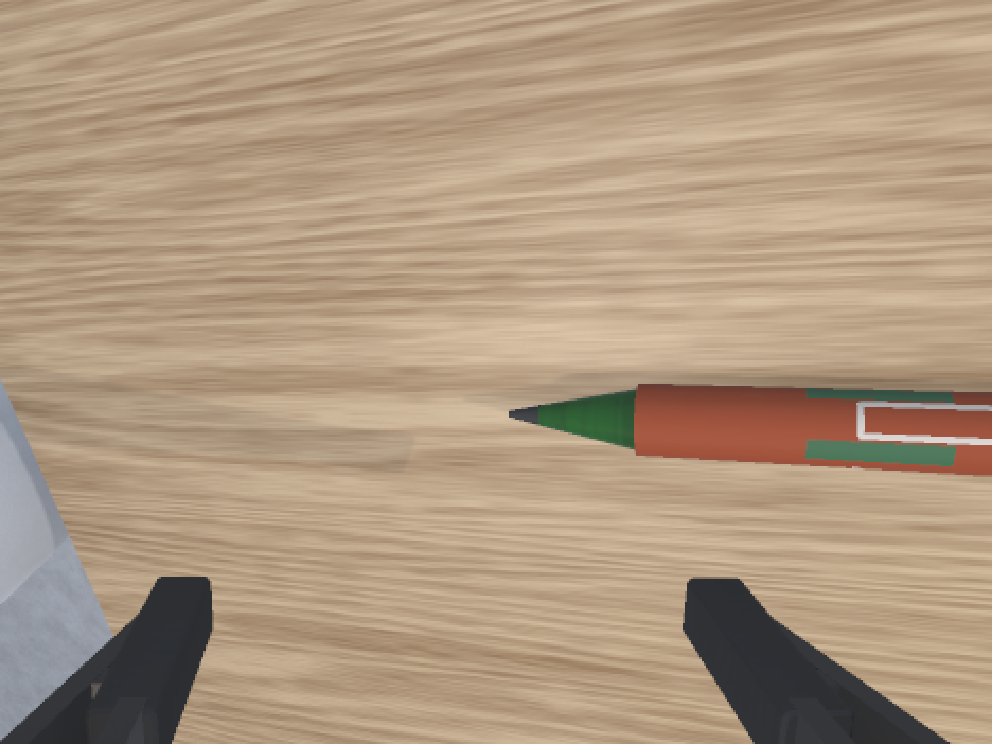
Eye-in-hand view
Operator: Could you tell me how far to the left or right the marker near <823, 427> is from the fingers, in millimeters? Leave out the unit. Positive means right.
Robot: 65
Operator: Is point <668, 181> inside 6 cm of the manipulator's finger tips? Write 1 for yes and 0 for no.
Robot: 0
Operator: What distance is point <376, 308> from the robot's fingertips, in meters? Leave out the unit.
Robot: 0.071
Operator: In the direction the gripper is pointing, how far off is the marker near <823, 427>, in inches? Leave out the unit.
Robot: 0.8
